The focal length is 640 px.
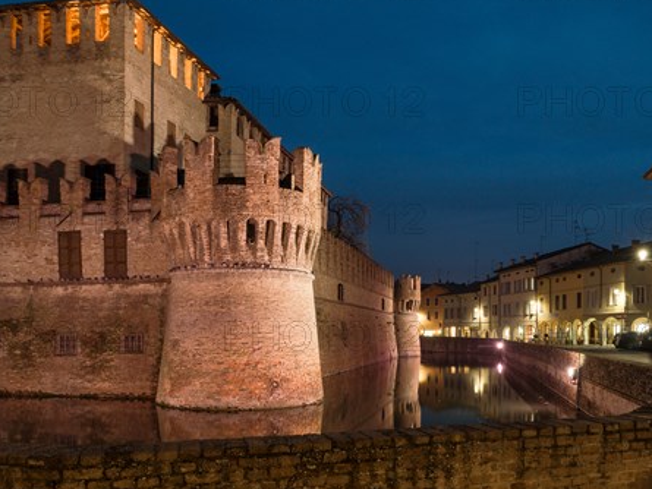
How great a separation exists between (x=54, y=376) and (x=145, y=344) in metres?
4.14

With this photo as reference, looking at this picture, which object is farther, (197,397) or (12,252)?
(12,252)

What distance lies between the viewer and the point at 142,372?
85.2 ft

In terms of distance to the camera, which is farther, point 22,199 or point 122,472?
point 22,199

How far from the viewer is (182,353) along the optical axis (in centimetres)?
2272

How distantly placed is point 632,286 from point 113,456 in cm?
4961

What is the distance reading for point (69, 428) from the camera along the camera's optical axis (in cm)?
2055

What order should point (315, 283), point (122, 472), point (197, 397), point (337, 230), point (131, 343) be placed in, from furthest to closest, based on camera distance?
point (337, 230), point (315, 283), point (131, 343), point (197, 397), point (122, 472)

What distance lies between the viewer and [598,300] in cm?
5176

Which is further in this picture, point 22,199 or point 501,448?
point 22,199

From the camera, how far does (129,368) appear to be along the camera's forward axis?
26101 mm

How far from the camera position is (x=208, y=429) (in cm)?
1937

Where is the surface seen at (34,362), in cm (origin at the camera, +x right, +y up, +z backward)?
(-1202, -489, -2727)

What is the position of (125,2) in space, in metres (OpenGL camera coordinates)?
(-9.22, 11.17, -30.53)

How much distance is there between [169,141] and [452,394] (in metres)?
19.5

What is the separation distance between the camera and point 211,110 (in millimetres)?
37507

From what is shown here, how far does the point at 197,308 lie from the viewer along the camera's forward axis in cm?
2269

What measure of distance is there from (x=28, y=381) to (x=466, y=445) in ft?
82.5

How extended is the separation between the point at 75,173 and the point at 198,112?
9059 mm

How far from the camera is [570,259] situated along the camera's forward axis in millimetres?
65876

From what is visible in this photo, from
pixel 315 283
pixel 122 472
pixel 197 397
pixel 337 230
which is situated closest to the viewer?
pixel 122 472

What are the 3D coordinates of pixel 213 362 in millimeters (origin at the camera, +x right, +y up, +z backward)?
(-3814, -4013, -21992)

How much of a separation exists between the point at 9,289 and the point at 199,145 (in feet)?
39.6
